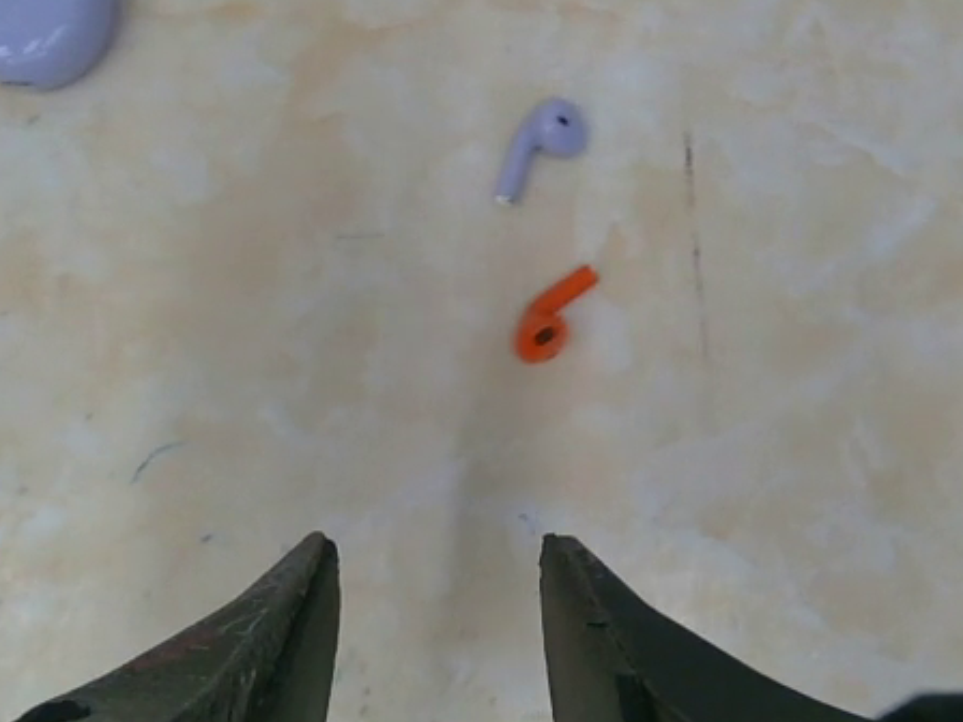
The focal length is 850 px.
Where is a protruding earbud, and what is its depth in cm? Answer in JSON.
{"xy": [555, 127], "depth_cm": 23.2}
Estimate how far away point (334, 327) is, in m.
0.239
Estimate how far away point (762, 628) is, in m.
0.229
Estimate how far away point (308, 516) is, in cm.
23.7
